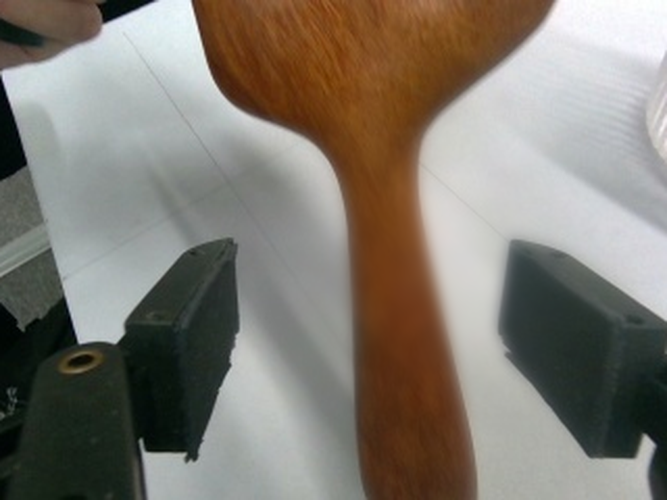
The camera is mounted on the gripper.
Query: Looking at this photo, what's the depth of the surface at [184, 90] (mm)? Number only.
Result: 326
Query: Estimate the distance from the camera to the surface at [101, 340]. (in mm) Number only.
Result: 224
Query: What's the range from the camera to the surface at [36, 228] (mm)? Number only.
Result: 1287
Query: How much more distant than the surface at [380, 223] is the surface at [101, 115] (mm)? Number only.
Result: 230
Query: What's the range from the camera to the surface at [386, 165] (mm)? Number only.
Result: 98
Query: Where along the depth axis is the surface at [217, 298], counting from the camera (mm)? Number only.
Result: 87
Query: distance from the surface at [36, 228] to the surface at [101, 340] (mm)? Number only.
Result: 1299
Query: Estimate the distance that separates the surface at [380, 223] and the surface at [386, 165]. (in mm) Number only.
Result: 13
